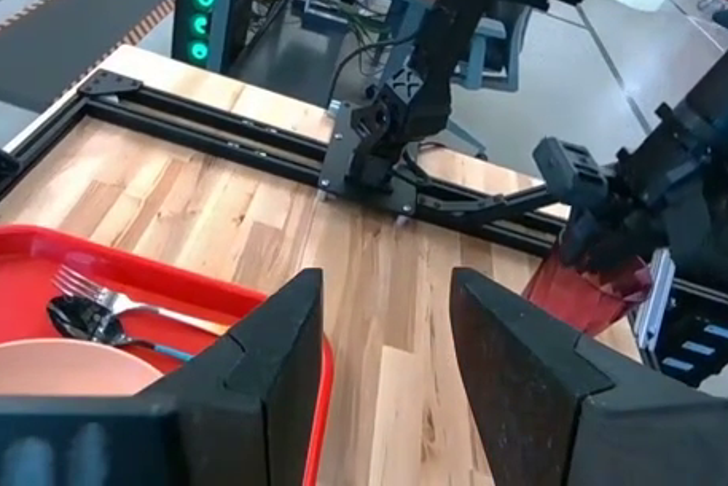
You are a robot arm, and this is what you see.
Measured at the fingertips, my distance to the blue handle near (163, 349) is 393 millimetres.
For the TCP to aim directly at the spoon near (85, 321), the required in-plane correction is 229 millimetres left and 183 millimetres down.
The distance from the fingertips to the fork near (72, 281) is 445 millimetres.
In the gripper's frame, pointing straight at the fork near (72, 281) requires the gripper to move down.
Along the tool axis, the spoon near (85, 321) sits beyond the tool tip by 272 millimetres.
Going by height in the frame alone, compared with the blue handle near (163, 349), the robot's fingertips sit higher.
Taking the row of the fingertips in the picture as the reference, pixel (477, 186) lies above it.
